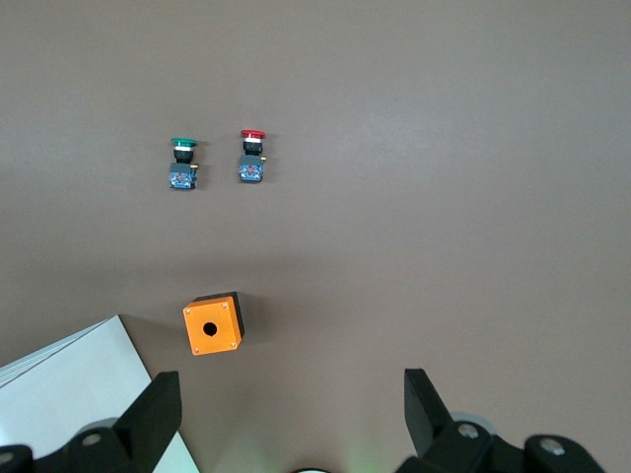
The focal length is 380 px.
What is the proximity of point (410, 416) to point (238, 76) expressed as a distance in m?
0.584

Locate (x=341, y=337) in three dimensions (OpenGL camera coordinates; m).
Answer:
(0.041, -0.171, -0.657)

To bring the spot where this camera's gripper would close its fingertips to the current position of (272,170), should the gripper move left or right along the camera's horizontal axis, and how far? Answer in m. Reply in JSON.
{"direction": "left", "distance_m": 0.062}

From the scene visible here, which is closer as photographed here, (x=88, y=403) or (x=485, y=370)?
(x=88, y=403)

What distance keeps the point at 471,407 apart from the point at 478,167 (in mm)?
419

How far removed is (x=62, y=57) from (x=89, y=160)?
0.533 ft

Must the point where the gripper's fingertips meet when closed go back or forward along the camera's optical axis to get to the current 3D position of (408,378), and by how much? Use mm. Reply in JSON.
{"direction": "back", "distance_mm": 23}

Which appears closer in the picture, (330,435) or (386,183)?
(386,183)

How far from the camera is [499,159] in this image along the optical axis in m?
0.610

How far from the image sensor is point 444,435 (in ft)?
0.346

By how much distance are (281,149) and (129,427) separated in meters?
0.540

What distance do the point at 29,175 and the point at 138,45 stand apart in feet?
0.922

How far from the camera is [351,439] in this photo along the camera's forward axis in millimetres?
684

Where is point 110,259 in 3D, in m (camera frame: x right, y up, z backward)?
(-0.351, -0.037, -0.644)

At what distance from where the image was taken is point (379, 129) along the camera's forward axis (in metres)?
0.607

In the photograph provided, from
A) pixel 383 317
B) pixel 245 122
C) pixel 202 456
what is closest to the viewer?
pixel 245 122

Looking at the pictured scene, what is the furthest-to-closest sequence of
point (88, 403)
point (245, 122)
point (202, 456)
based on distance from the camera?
point (202, 456)
point (245, 122)
point (88, 403)

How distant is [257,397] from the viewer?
67.5 cm

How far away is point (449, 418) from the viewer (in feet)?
0.380

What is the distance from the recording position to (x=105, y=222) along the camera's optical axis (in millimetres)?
635

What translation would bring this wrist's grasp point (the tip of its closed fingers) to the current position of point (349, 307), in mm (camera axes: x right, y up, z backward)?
(65, -59, -485)

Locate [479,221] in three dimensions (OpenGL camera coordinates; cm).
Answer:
(26.6, 2.8, -62.5)

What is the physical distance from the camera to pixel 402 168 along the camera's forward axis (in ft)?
2.019

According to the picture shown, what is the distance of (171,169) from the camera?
0.594 meters

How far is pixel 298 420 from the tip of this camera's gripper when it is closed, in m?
0.582

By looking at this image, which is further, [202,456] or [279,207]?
[202,456]

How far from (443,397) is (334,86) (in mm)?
560
